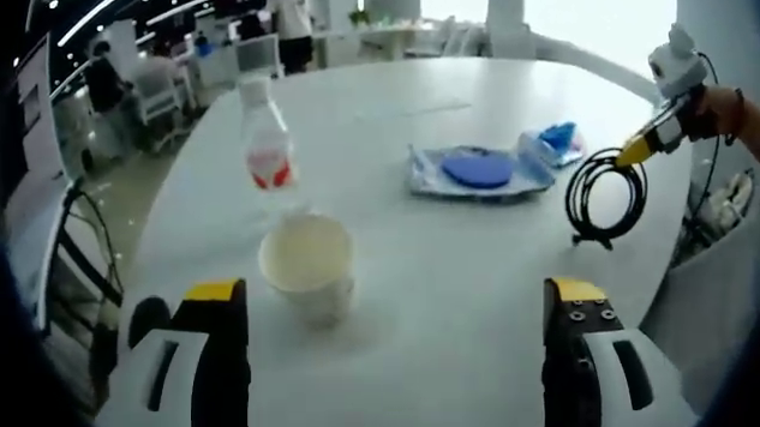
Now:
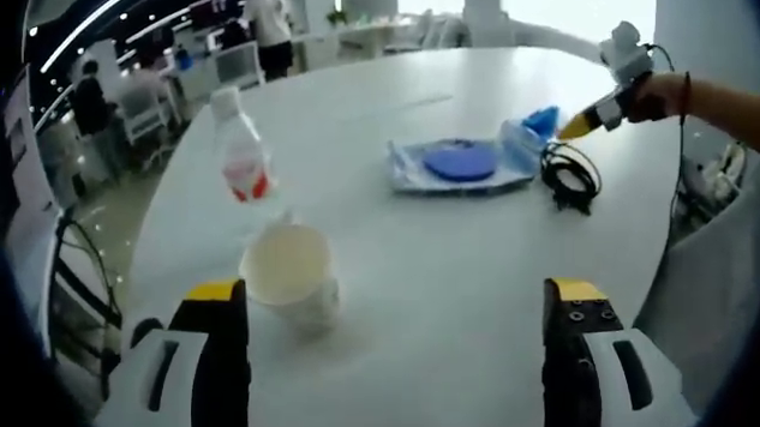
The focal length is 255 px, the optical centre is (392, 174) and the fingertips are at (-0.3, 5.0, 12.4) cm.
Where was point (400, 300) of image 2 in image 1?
[411, 297]
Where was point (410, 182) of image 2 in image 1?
[427, 185]
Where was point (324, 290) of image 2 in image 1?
[340, 281]
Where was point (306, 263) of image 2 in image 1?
[327, 252]
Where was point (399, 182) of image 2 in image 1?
[417, 184]
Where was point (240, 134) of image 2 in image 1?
[268, 123]
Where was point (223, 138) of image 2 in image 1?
[251, 125]
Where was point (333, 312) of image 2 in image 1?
[345, 303]
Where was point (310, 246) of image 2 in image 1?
[332, 236]
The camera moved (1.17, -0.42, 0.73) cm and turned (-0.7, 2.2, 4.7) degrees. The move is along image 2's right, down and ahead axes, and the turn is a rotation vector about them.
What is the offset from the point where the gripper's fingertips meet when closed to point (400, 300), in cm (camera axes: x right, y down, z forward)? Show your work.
In image 1: (411, 297)
Lens distortion: too large to triangulate
Depth ≈ 21.0 cm
Right of the camera ≈ 0.7 cm
Down from the camera ≈ 11.4 cm
Offset = (right, down, depth) − fingertips = (0.7, 11.4, 21.0) − (-0.3, 5.0, 12.4) = (1.0, 6.4, 8.6) cm
Between the fingers? no
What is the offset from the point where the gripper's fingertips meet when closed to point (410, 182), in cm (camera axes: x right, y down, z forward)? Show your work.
In image 1: (427, 185)
Lens distortion: small
Corrected for the turn = (427, 185) rotated by (0.7, -2.2, -4.7) degrees = (418, 179)
Shift in x = 418 − 410 = 8 px, too small to triangulate
Depth ≈ 32.8 cm
Right of the camera = (x − centre x) × depth ÷ focal length = (410 − 392) × 32.8 ÷ 255 = 2.3 cm
Down from the camera = (y − centre y) × depth ÷ focal length = (182 − 174) × 32.8 ÷ 255 = 1.0 cm
Offset = (right, down, depth) − fingertips = (2.3, 1.0, 32.8) − (-0.3, 5.0, 12.4) = (2.6, -4.0, 20.4) cm
Between the fingers? no
